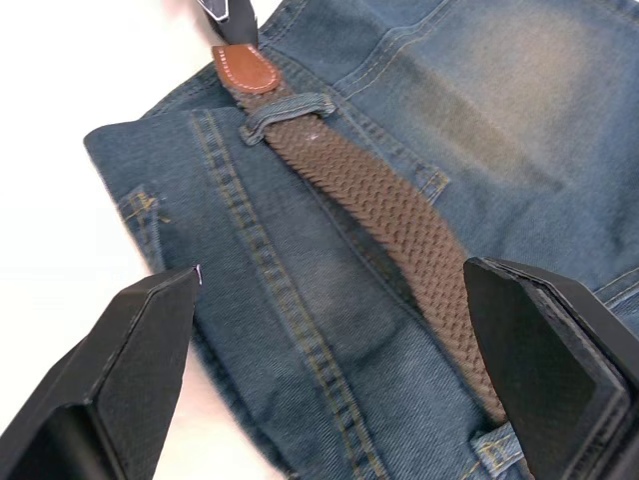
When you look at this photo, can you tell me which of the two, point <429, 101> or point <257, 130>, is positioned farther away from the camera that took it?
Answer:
point <429, 101>
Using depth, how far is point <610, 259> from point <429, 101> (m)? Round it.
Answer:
0.13 m
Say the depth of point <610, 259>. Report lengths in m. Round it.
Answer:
0.20 m
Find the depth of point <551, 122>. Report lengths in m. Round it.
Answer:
0.23 m
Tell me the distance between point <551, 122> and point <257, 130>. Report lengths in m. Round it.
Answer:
0.17 m
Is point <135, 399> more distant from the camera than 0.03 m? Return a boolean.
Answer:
true
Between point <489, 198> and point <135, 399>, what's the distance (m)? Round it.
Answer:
0.19 m
